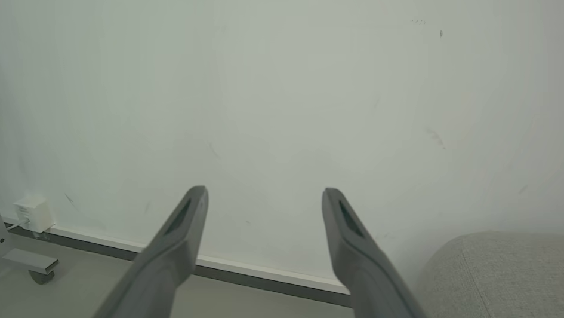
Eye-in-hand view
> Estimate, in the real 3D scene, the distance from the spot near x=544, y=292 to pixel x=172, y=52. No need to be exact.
0.65 m
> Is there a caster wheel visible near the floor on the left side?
Yes, there is.
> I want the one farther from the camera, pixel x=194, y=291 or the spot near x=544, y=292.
pixel x=194, y=291
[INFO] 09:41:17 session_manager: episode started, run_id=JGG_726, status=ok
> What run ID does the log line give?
JGG_726
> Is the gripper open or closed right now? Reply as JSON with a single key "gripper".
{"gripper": "open"}
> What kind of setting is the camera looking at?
Indoors, facing a plain pale wall
